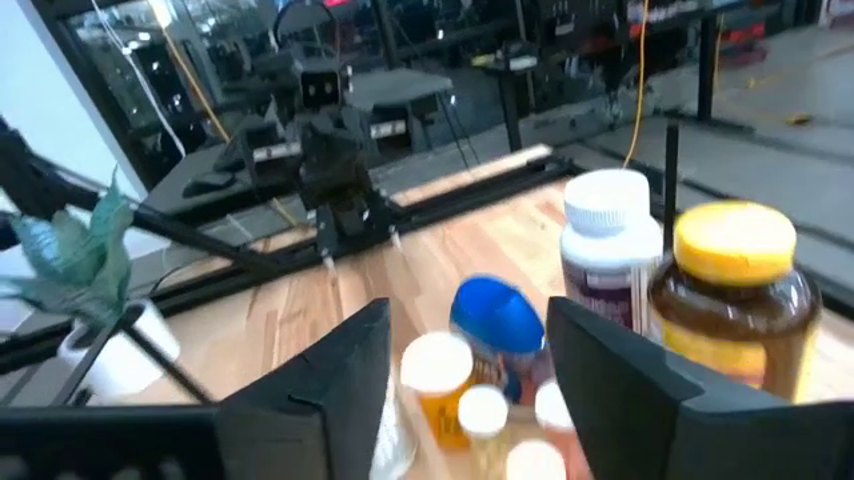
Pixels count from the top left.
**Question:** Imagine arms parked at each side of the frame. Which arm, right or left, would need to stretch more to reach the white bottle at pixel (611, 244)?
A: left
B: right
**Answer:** A

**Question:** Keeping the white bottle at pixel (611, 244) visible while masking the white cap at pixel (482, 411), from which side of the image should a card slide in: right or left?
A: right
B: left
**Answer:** B

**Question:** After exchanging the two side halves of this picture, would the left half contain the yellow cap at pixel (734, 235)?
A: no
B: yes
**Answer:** B

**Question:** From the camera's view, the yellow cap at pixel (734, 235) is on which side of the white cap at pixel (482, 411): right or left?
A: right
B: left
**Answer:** A

